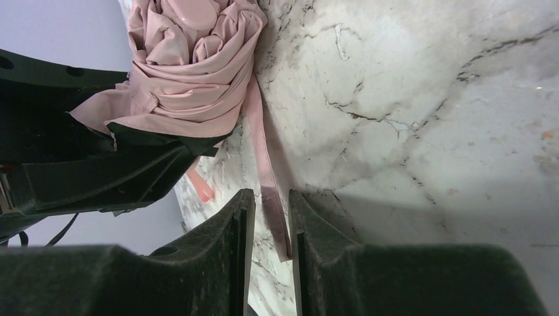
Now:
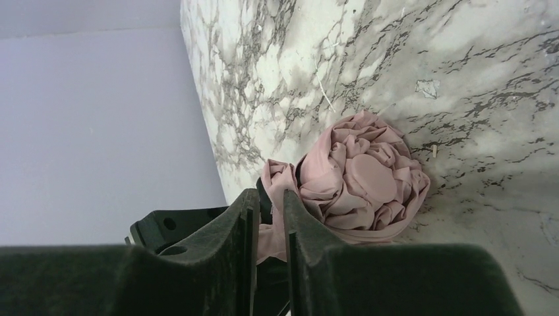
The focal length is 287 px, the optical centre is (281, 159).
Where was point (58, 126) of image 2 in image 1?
out of view
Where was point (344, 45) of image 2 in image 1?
out of view
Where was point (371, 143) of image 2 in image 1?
out of view
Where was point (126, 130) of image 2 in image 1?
[31, 40]
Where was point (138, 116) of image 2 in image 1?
[47, 25]
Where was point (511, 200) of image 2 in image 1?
[319, 21]
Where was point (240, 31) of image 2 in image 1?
out of view
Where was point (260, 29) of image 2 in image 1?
out of view
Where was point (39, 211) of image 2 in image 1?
out of view
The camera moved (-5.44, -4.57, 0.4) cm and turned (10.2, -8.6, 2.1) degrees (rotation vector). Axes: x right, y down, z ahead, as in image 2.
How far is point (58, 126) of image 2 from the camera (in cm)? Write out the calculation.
Match in image 1: out of view, so can't triangulate
Depth by eye: about 64.8 cm
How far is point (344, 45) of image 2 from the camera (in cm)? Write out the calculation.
Match in image 1: out of view, so can't triangulate
Depth by eye: about 16.4 cm
